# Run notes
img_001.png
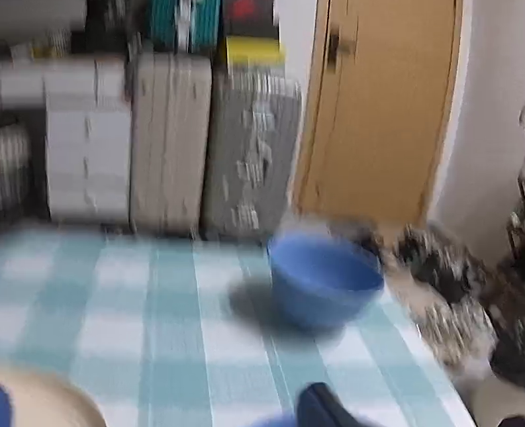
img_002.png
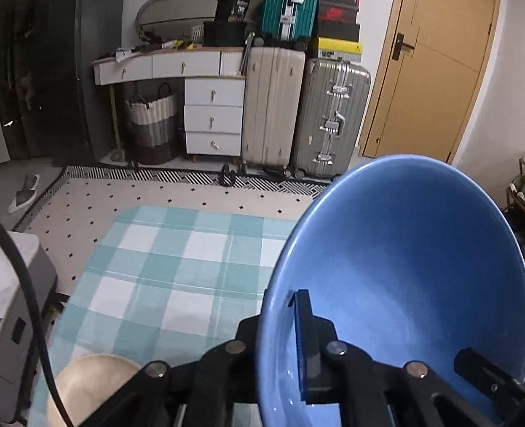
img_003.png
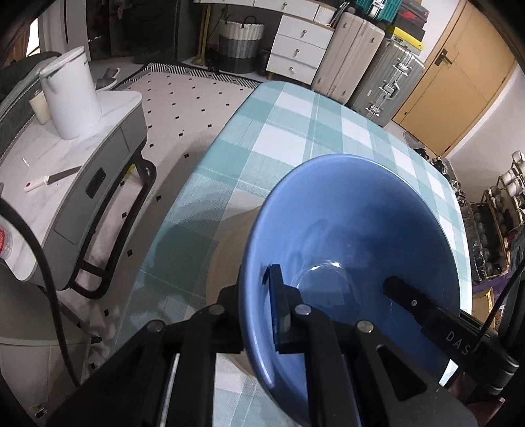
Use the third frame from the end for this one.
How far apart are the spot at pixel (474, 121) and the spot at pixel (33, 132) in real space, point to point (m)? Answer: I get 2.40 m.
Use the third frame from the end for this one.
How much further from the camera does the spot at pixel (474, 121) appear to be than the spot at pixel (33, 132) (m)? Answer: Just about 0.58 m.
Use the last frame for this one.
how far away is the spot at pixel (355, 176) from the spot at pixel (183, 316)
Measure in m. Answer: They're about 0.20 m apart.
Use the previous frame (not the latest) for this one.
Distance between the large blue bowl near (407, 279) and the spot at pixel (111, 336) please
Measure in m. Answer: roughly 0.42 m
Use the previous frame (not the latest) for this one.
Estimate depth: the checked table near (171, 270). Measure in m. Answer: 0.45 m from the camera.
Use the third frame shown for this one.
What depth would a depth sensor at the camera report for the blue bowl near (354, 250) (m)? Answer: Estimated at 0.17 m.
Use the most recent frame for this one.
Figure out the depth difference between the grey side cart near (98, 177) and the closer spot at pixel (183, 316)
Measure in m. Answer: About 0.20 m further away.
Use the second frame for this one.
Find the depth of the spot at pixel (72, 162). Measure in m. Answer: It's about 1.60 m away.
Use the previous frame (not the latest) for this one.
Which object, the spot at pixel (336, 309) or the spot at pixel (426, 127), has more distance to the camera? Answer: That would be the spot at pixel (426, 127).
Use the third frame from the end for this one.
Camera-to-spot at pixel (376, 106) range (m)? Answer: I'd estimate 2.22 m.
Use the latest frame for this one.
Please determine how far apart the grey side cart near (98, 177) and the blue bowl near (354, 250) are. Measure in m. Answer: About 0.55 m apart.
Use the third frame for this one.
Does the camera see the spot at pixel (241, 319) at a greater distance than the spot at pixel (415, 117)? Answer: No.
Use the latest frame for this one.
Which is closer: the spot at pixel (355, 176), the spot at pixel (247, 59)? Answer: The spot at pixel (355, 176), I think.
